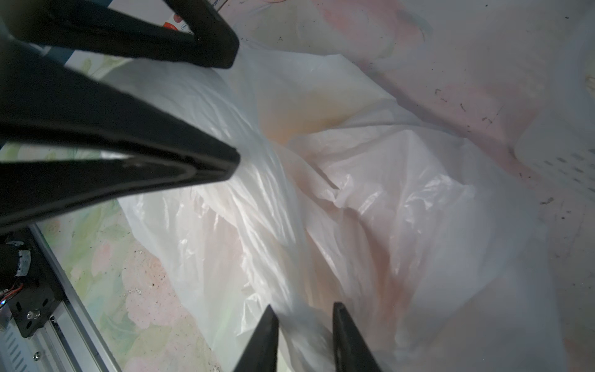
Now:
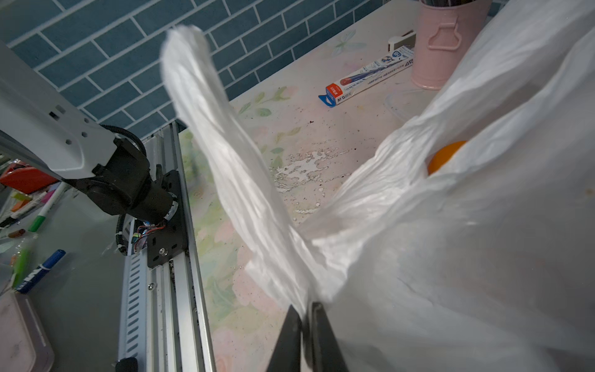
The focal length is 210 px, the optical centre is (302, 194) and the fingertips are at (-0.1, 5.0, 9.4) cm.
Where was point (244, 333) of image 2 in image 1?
[153, 354]
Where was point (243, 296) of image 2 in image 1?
[142, 319]
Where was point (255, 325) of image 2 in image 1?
[162, 342]
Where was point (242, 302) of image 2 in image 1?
[143, 326]
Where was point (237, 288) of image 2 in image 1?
[133, 314]
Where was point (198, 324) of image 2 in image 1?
[107, 367]
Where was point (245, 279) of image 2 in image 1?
[138, 301]
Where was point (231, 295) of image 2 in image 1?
[129, 324]
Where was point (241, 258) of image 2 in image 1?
[128, 282]
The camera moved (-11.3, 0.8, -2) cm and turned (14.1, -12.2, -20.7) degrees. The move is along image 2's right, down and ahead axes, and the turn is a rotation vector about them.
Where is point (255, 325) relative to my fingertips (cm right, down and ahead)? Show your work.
Match in image 1: (162, 342)
Lens distortion: small
Without the rotation = (162, 342) rotated by (-14.1, 12.2, 20.7) degrees = (149, 345)
Disparity in x = 149 - 255 = -106 px
Pixels from centre = 149 - 302 = -153 px
Depth = (focal length × move right - pixels from centre × move ahead) / disparity = (210 × (-11.3) - (-153) × (-2)) / (-106) = (-2373 - 306) / (-106) = -2679 / (-106) = 25.3 cm
Right of the camera ≈ -5.7 cm
Down from the camera ≈ 14.8 cm
Offset = (right, down, depth) - fingertips = (-5.7, 14.8, 25.3) - (-0.1, 5.0, 9.4) = (-5.6, 9.8, 15.9) cm
Would the fingertips close on that exact spot? no
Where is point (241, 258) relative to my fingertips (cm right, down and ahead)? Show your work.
Match in image 1: (128, 282)
Lens distortion: small
Without the rotation = (128, 282) rotated by (-14.1, 12.2, 20.7) degrees = (154, 270)
Disparity in x = 154 - 241 = -87 px
Pixels from centre = 154 - 302 = -148 px
Depth = (focal length × move right - pixels from centre × move ahead) / disparity = (210 × (-11.3) - (-148) × (-2)) / (-87) = (-2373 - 296) / (-87) = -2669 / (-87) = 30.7 cm
Right of the camera ≈ -8.9 cm
Down from the camera ≈ 8.8 cm
Offset = (right, down, depth) - fingertips = (-8.9, 8.8, 30.7) - (-0.1, 5.0, 9.4) = (-8.8, 3.8, 21.3) cm
Would the fingertips close on that exact spot? no
